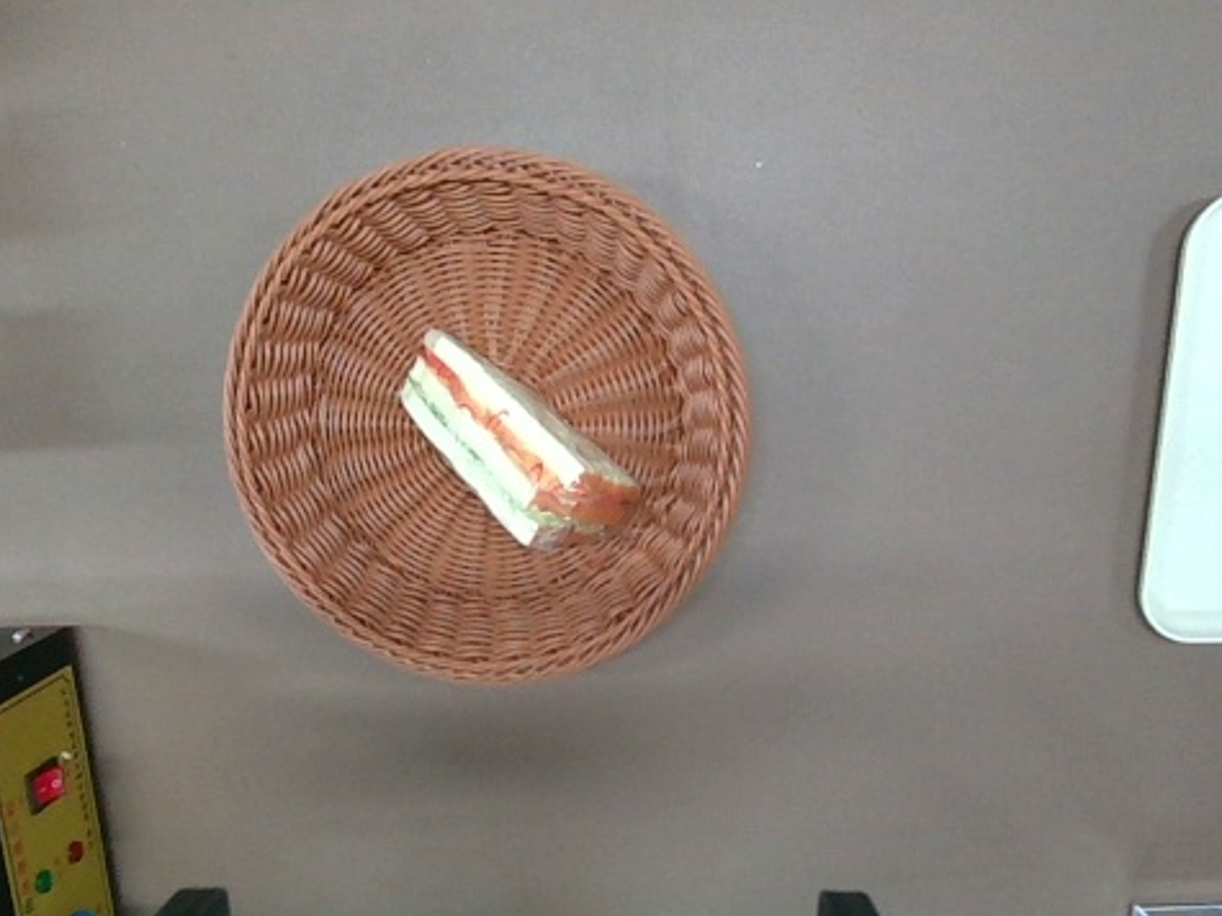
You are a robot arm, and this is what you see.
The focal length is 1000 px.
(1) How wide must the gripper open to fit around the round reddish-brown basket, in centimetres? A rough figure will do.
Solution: 29 cm
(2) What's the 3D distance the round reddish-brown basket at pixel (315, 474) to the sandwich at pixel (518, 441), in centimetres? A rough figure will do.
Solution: 16 cm
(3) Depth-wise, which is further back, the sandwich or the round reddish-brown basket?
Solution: the round reddish-brown basket
